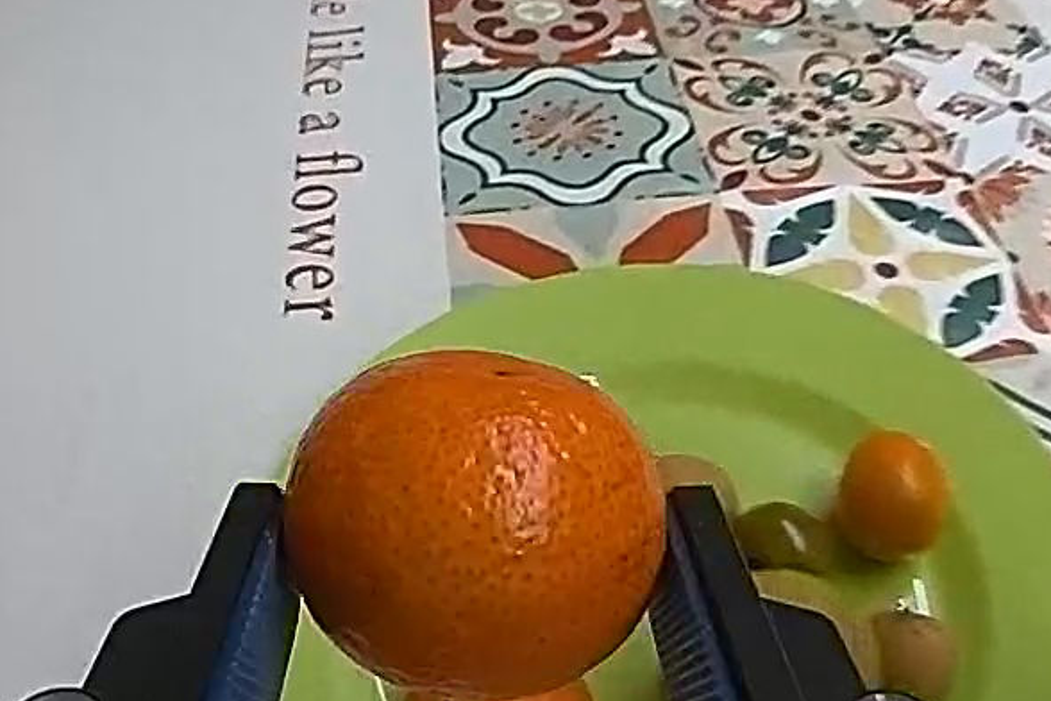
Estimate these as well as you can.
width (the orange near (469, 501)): 4 centimeters
